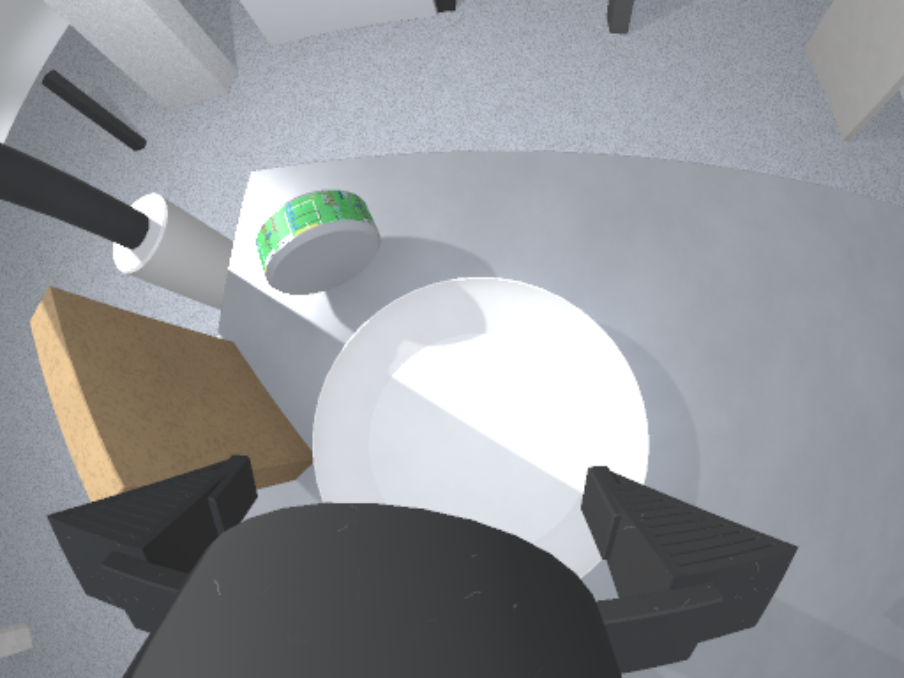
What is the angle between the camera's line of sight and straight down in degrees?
13 deg

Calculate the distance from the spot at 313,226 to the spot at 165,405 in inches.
5 inches

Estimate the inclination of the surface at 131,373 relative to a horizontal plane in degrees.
90 deg

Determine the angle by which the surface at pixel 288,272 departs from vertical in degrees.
0 deg

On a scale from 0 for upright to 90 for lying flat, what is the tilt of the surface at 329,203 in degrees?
52 deg

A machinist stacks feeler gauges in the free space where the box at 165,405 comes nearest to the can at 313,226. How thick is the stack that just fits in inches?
3 inches

